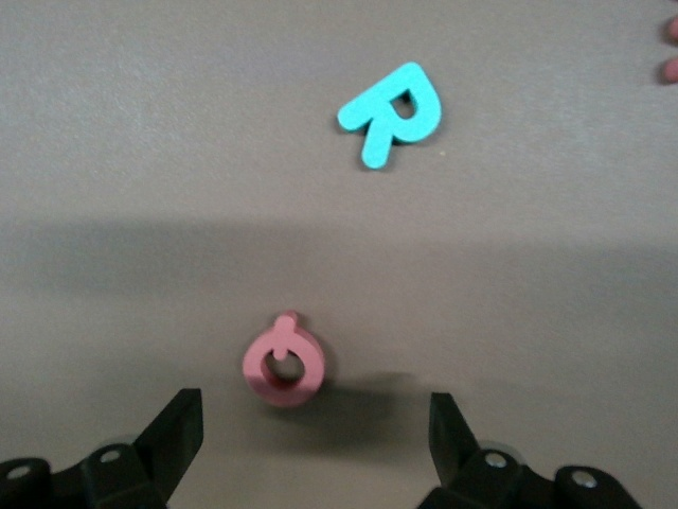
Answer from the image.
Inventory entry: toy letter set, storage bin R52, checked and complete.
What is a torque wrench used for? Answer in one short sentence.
It tightens a bolt or nut to a chosen torque.
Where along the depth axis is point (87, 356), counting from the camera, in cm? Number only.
17.7
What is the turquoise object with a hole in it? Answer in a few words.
A toy letter R
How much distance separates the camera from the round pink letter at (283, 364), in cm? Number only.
17.2
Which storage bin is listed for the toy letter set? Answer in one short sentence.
The toy letter set is listed in bin R52.
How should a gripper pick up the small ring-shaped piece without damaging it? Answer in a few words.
Grip its outer sides gently
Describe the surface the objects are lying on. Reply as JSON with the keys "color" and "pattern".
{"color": "greyish beige", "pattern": "plain"}
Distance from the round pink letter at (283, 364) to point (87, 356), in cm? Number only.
8.7
